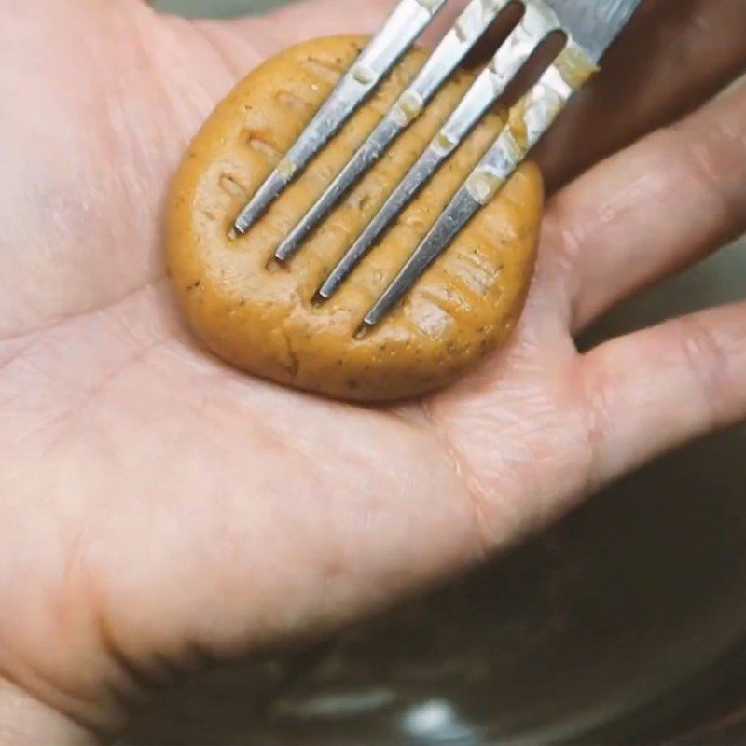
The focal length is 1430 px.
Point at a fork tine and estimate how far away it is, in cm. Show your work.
Location: (494, 167)
Endpoints: (368, 324), (584, 52)
Size in the image = sqrt((584 - 368)^2 + (324 - 52)^2) = 347 px
True size ≈ 4.7 cm
Depth = focal length * true size / size in the image = 1430 * 4.7 / 347 = 19.4 cm
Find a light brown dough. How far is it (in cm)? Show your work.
Location: (283, 297)
Endpoints: (185, 159), (512, 324)
Size in the image = sqrt((512 - 185)^2 + (324 - 159)^2) = 366 px
True size ≈ 4.9 cm
Depth = focal length * true size / size in the image = 1430 * 4.9 / 366 = 19.1 cm
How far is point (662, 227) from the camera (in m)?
0.208
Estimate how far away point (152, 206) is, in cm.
20.2
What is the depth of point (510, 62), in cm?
19.7
